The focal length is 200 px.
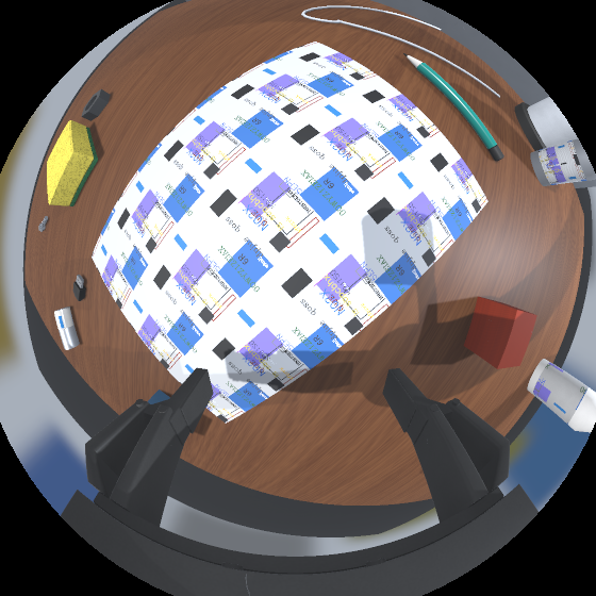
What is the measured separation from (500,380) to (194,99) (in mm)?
413

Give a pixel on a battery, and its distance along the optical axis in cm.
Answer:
(73,329), 13.5 cm

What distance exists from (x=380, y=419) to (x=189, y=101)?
315 millimetres

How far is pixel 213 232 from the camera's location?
114mm

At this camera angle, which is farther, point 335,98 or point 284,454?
point 284,454

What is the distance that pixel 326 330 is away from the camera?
12.5cm

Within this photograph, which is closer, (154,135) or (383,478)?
(154,135)

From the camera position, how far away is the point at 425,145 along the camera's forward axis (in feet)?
0.307

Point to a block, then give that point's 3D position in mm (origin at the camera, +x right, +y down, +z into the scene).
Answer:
[499,333], at (140, 25, 87)

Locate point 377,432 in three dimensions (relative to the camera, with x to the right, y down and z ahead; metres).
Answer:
(0.073, 0.123, 0.145)

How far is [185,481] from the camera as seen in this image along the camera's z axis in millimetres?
1434

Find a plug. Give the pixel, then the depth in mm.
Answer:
[79,288], 119 mm

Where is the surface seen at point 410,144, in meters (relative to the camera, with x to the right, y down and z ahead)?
(0.078, -0.107, 0.095)

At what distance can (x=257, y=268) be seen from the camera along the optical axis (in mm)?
118

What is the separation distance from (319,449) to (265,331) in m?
0.131

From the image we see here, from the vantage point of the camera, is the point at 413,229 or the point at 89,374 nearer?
the point at 413,229

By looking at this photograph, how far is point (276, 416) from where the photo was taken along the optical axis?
14.3 cm

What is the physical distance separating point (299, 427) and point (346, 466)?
0.297 ft

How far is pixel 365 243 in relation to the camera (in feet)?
0.368

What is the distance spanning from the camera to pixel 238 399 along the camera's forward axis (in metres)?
0.140
